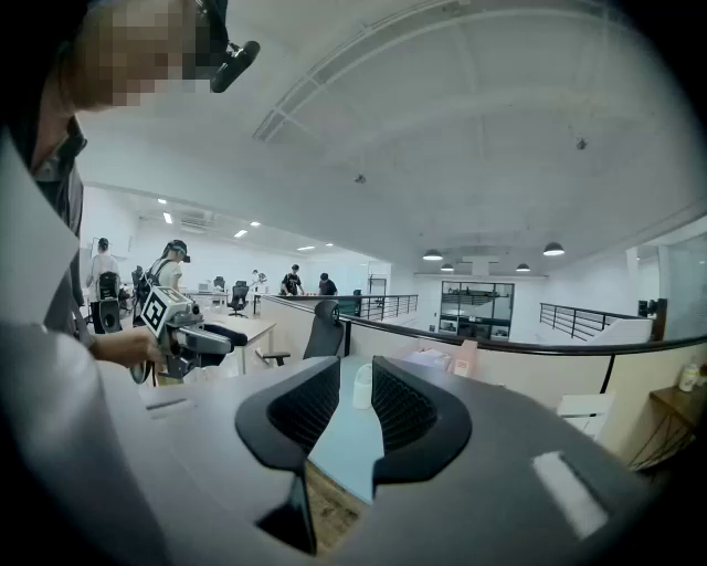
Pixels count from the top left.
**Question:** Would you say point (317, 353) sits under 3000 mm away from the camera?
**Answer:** yes

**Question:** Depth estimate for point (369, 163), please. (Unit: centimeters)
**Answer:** Somewhere near 275.8 cm.

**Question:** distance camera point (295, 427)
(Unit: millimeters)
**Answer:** Depth: 62 mm.

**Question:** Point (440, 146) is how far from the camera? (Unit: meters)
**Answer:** Maybe 2.175 m.

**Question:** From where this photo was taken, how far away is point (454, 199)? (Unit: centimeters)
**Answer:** It's about 344.2 cm away.

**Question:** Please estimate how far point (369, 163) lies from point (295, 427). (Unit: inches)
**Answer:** approx 137.8 in

